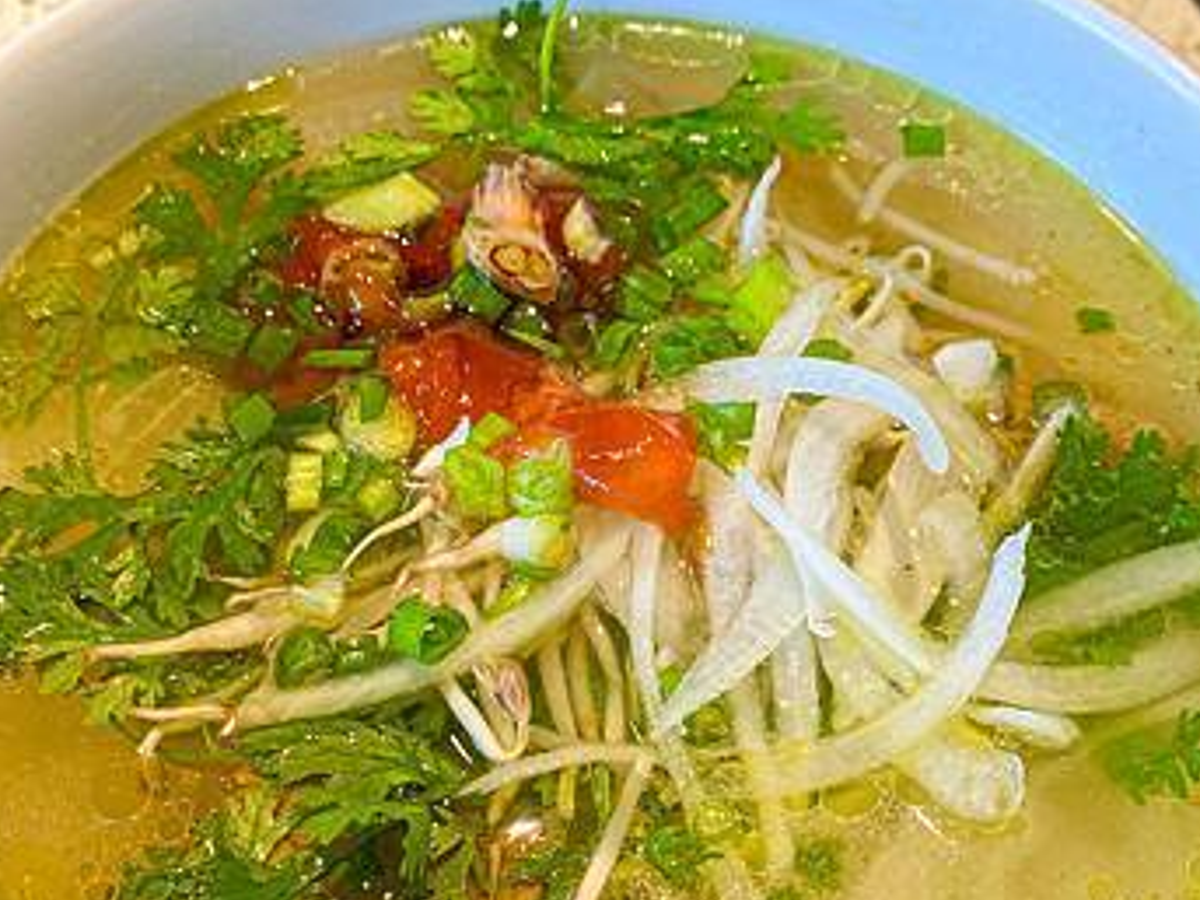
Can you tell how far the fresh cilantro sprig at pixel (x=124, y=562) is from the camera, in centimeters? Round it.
It's about 35 centimeters away.
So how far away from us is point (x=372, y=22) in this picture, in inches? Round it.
It's roughly 16 inches from the lens.
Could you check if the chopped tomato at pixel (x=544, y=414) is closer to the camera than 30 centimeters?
No
